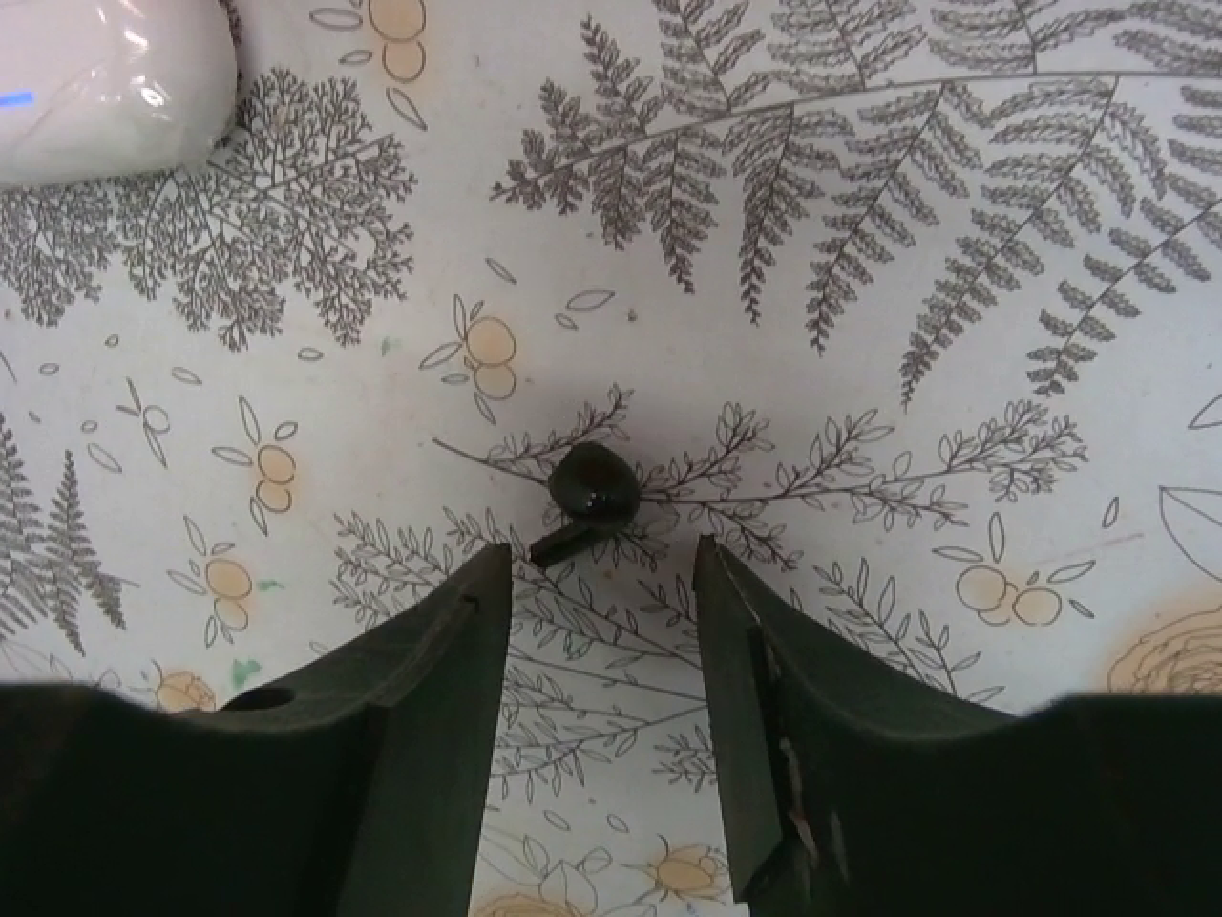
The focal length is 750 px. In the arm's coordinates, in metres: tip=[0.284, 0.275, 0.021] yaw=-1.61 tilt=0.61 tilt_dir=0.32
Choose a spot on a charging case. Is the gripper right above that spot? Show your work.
Charging case: pixel (117, 86)
Where the gripper would land: (613, 548)
Offset right in the image ≈ -0.078 m
Offset up in the image ≈ 0.087 m
Image right, in the arm's axes = (cos(yaw), sin(yaw)) = (cos(-1.61), sin(-1.61)) = (-0.039, -0.999)
Image up, in the arm's axes = (-sin(yaw), cos(yaw)) = (0.999, -0.039)
Move = offset right · image right + offset up · image up = -0.078 · (-0.039, -0.999) + 0.087 · (0.999, -0.039) = (0.090, 0.075) m
Goal = tip + move = (0.284, 0.275) + (0.090, 0.075) = (0.374, 0.350) m
Length of the move = √(0.090² + 0.075²) = 0.117 m
Lined up (within 0.02 m)? 0.117 ≥ 0.02, so no
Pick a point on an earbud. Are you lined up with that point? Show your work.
Earbud: pixel (592, 486)
Where the gripper would land: (613, 548)
Offset right in the image ≈ -0.002 m
Offset up in the image ≈ 0.016 m
Image right, in the arm's axes = (cos(yaw), sin(yaw)) = (cos(-1.61), sin(-1.61)) = (-0.039, -0.999)
Image up, in the arm's axes = (-sin(yaw), cos(yaw)) = (0.999, -0.039)
Move = offset right · image right + offset up · image up = -0.002 · (-0.039, -0.999) + 0.016 · (0.999, -0.039) = (0.016, 0.001) m
Goal = tip + move = (0.284, 0.275) + (0.016, 0.001) = (0.300, 0.276) m
Length of the move = √(0.016² + 0.001²) = 0.016 m
Lined up (within 0.02 m)? 0.016 < 0.02, so yes
